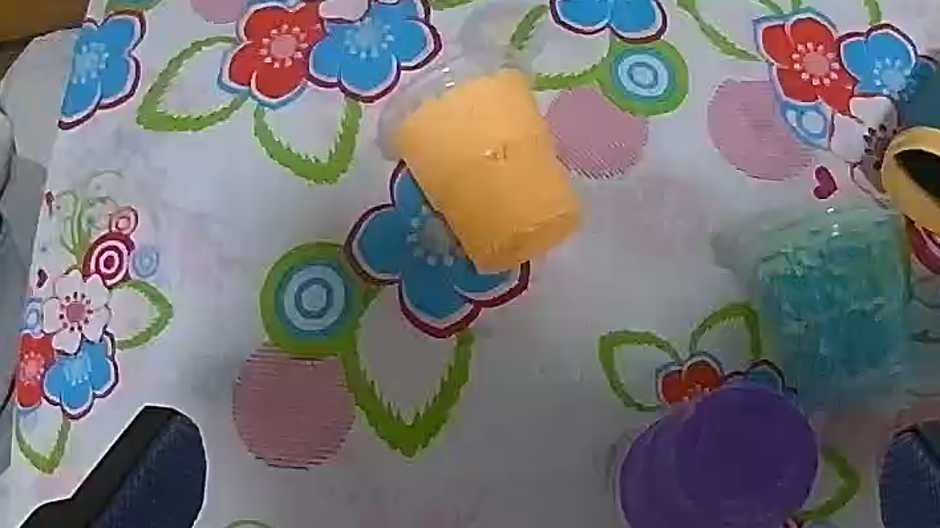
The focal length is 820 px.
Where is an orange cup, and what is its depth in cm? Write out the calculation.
Position in the image: (465, 126)
Edges: (431, 202), (542, 116)
Size in the image = sqrt((542 - 431)^2 + (202 - 116)^2) = 140 px
Physical size: about 6.1 cm
Distance = focal length * physical size / size in the image = 820 * 6.1 / 140 = 35.7 cm
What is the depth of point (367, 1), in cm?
45.8
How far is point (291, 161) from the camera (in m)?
0.405
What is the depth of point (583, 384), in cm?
35.3
